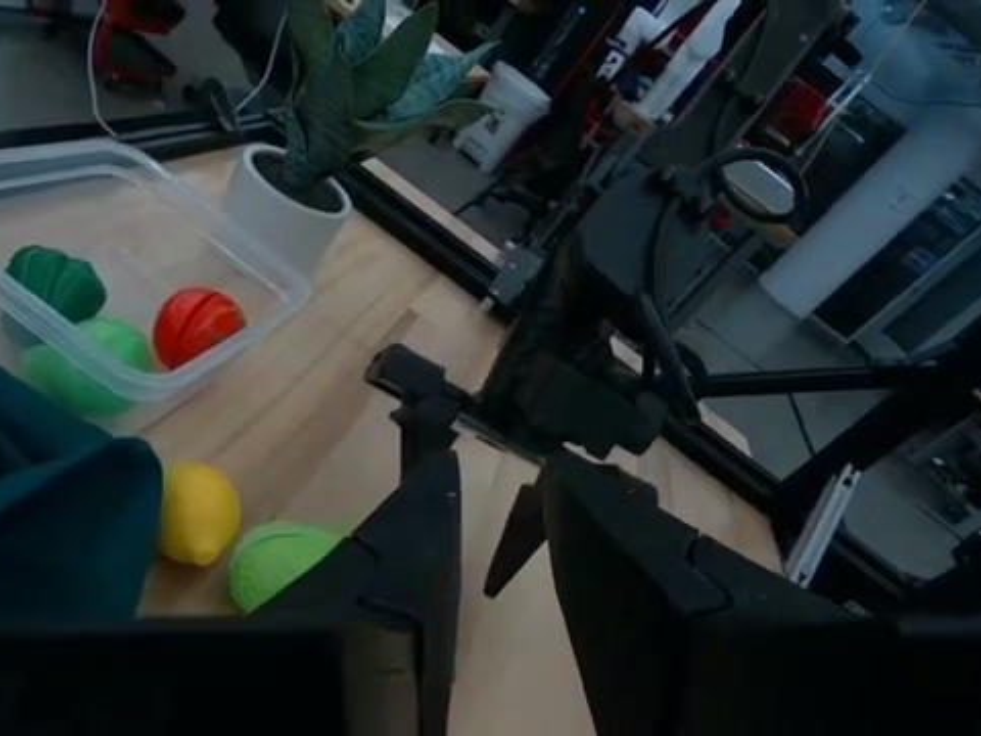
[request] The bright green toy produce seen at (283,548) would end up on which side, right or left, if the picture were turned through 360°?
[reply] left
[request] In the camera image, which side of the bright green toy produce, right or left, is the one farther from the gripper?
[reply] left
